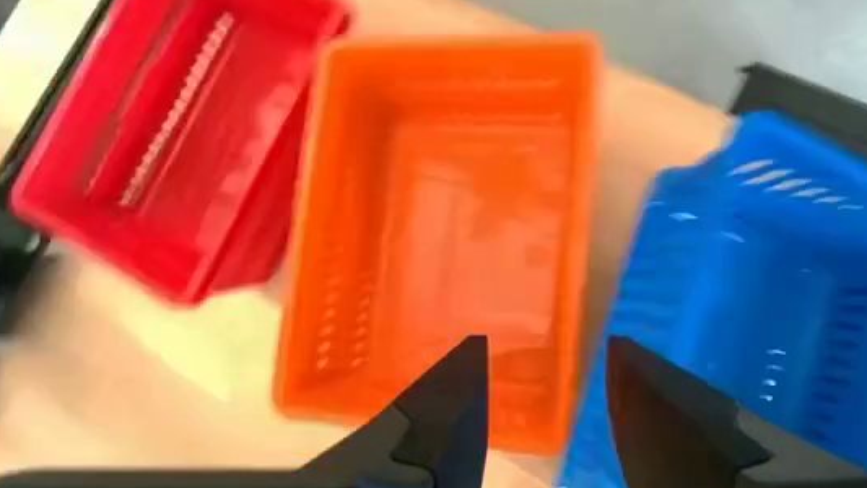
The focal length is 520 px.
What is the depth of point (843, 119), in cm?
70.9
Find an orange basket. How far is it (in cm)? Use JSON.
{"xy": [443, 233], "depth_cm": 25.0}
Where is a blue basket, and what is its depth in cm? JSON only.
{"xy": [822, 290], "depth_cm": 22.3}
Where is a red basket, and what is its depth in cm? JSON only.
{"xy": [158, 178], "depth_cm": 28.8}
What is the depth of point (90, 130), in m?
0.256
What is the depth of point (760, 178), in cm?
18.4
